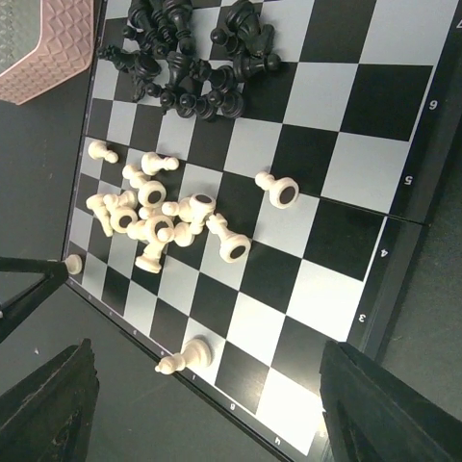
Relative to my gripper, is the cream-white pawn at (283,190) on the left or the right? Answer in a sentence. In this image, the cream-white pawn at (283,190) sits on the gripper's right.
Before grasping, in my camera's picture, do I need to go up or down to point straight at the board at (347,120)? Answer in a sentence. To be aimed dead at the board, I should move in my camera view up.
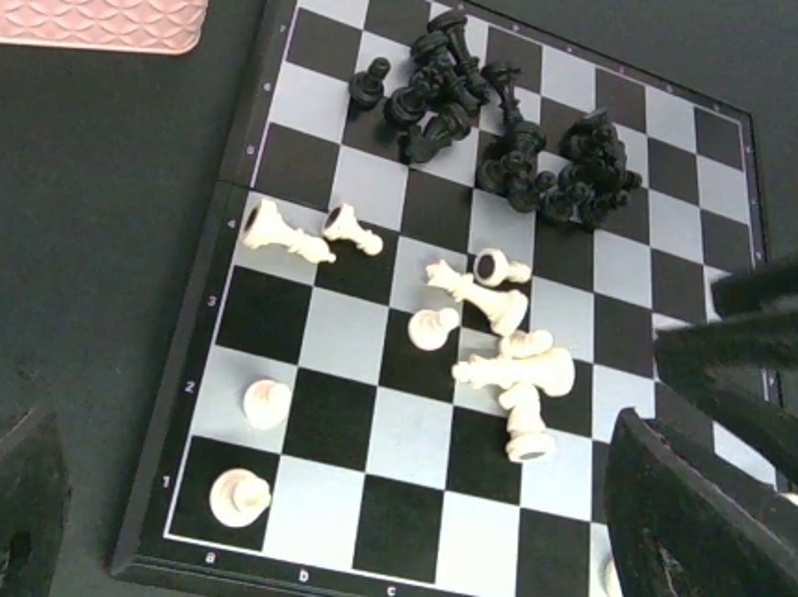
Relative to my gripper, is the board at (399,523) on the left or the right? Answer in a sentence. In this image, the board sits on the gripper's right.
Before grasping, in my camera's picture, do I need to go up or down to point straight at the board? Answer in a sentence. To be aimed dead at the board, I should move in my camera view down.
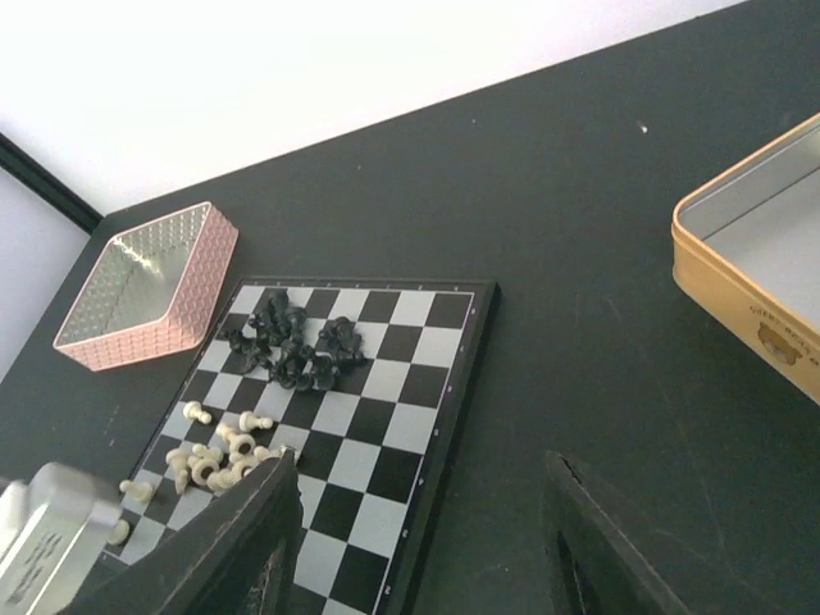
Relative to my gripper, is the cream-white pawn at (249,422) on the left or the right? Answer in a sentence. In this image, the cream-white pawn at (249,422) sits on the gripper's left.
